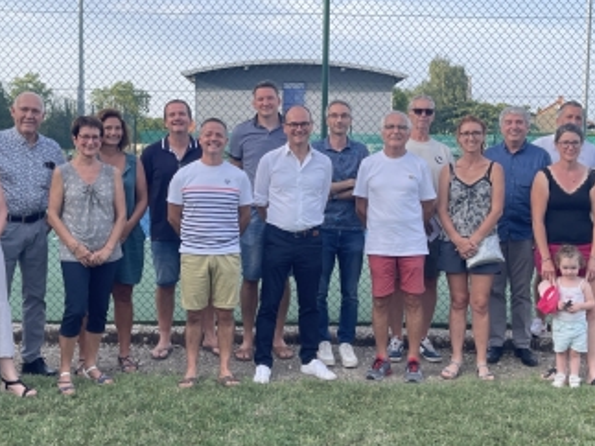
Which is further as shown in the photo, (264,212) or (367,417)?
(264,212)

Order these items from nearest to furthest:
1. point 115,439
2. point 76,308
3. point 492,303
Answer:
point 115,439 < point 76,308 < point 492,303

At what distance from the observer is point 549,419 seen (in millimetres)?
4306

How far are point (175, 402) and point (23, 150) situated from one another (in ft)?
6.12

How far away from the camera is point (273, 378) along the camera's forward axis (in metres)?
5.27

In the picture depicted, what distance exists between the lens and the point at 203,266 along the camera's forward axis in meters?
4.83

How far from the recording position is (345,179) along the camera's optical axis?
18.1 feet

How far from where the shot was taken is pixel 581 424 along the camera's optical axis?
424cm

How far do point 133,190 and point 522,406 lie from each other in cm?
278

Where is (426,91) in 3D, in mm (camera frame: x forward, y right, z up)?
(6086, 987, 1011)

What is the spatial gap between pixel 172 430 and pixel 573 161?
305cm

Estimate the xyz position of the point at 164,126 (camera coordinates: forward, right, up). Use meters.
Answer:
(5.67, -0.96, 0.70)

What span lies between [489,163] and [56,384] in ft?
10.2

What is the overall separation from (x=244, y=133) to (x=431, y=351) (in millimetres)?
2117

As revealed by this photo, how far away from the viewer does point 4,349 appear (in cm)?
464

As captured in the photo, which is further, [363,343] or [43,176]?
[363,343]

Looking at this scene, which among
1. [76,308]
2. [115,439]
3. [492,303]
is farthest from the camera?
[492,303]

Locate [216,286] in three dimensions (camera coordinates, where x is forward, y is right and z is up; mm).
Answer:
(4890, -501, -391)

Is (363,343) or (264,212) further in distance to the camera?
(363,343)

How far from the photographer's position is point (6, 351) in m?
4.65

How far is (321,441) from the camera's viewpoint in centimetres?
399

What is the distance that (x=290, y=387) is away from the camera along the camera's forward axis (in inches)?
192

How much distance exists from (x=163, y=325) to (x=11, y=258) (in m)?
1.30
